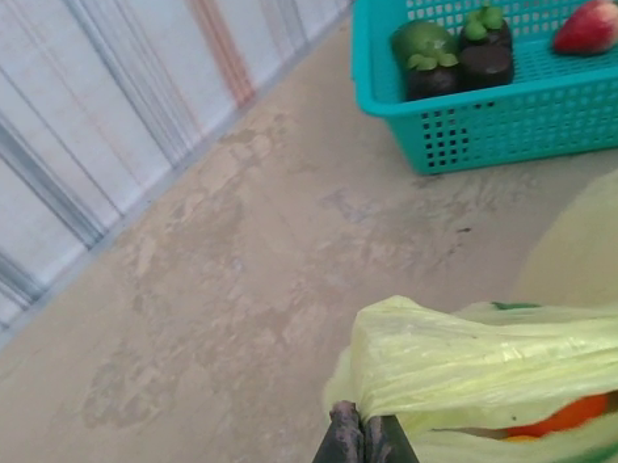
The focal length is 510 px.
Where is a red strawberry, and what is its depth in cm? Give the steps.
Location: (592, 30)
Edge pixels: (576, 11), (615, 44)
Span in pixels = √((615 − 576)² + (44 − 11)²) = 51 px
Physical span ≈ 5.4 cm
Distance = focal length × physical span ÷ span in pixels = 510 × 5.4 ÷ 51 = 54.0 cm
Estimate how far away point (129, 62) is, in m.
0.540
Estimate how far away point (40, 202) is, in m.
0.507
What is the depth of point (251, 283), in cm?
45.7
